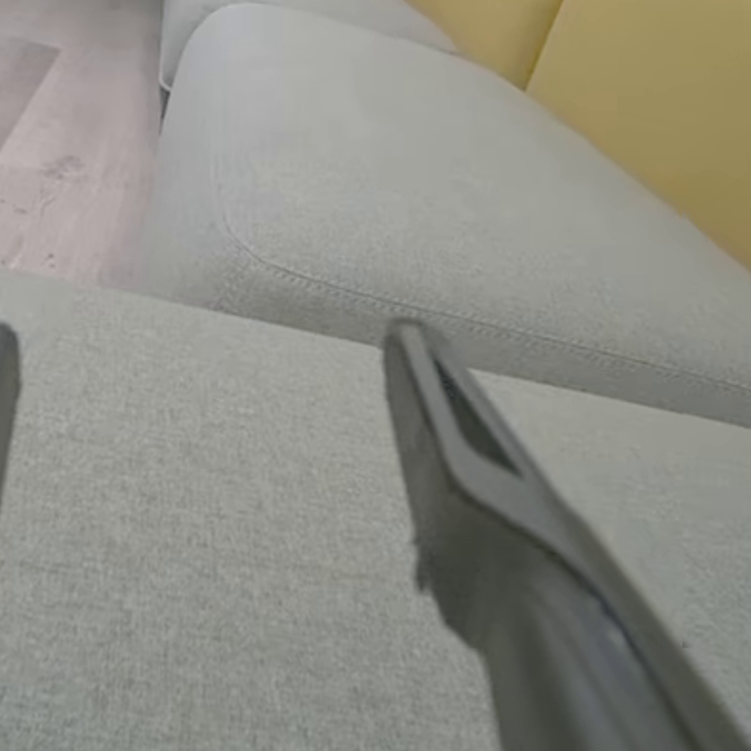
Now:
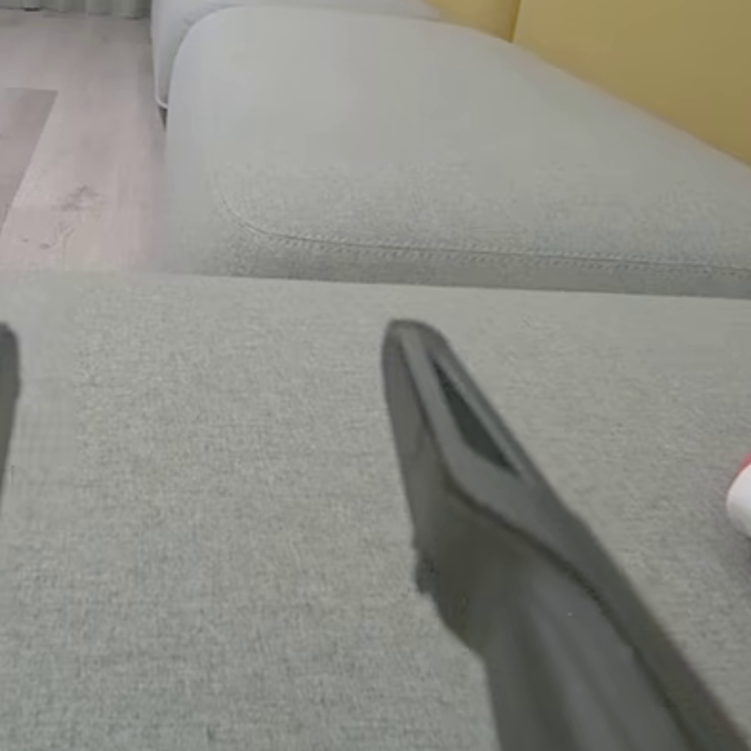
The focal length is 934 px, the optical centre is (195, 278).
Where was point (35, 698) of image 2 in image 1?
out of view
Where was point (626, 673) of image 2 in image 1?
on the gripper
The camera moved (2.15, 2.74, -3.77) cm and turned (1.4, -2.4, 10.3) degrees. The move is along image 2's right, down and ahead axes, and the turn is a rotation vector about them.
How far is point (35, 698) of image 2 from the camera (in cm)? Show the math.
In image 1: out of view, so can't triangulate
Depth by eye ≈ 22.6 cm
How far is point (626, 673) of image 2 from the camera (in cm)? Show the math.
In image 1: it moves with the camera, so can't triangulate
Depth by eye ≈ 6.6 cm
